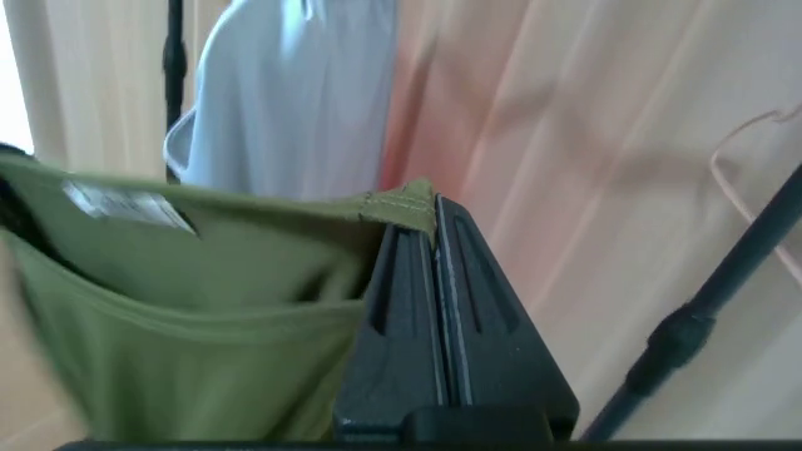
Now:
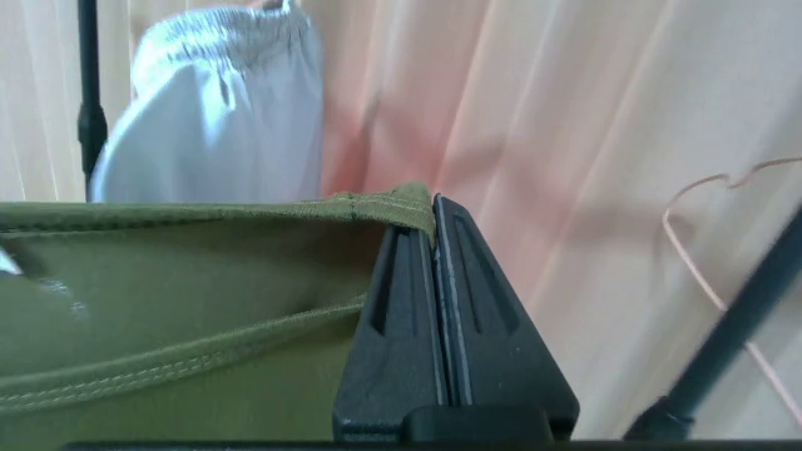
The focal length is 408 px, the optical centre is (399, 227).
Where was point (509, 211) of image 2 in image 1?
[555, 155]
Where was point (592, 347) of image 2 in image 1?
[628, 289]
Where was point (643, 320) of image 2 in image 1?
[681, 263]
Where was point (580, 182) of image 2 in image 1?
[627, 126]
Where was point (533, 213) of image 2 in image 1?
[578, 157]
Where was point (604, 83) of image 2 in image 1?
[658, 26]
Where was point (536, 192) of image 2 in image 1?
[583, 136]
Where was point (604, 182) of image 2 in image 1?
[651, 126]
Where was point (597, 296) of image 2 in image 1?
[636, 239]
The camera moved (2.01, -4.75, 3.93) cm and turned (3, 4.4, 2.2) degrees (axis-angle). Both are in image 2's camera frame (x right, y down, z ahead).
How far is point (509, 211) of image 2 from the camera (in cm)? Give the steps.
In image 1: (555, 155)
Lens distortion: small
Corrected for the turn = (555, 155) rotated by (-3, -4.4, -2.2) degrees = (517, 173)
Disparity in y = 173 - 211 = -38 px
Pixels from centre = 173 - 227 = -54 px
Depth = (focal length * move down - pixels from centre * move ahead) / disparity = (408 * (-4.75) - (-54) * 3.93) / (-38) = (-1938 - (-212.22)) / (-38) = -1725.78 / (-38) = 45.4 cm
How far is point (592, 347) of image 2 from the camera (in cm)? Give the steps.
In image 1: (628, 289)
Lens distortion: small
Corrected for the turn = (628, 289) rotated by (-3, -4.4, -2.2) degrees = (593, 300)
Disparity in y = 300 - 347 = -47 px
Pixels from centre = 300 - 227 = 73 px
Depth = (focal length * move down - pixels from centre * move ahead) / disparity = (408 * (-4.75) - 73 * 3.93) / (-47) = (-1938 - 286.89) / (-47) = -2224.89 / (-47) = 47.3 cm
